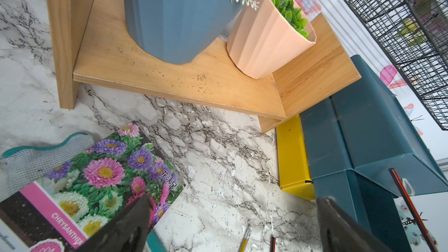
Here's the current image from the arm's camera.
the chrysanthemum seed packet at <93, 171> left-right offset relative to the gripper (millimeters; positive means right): -147
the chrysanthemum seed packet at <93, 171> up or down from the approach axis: down
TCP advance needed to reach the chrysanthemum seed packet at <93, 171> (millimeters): 75
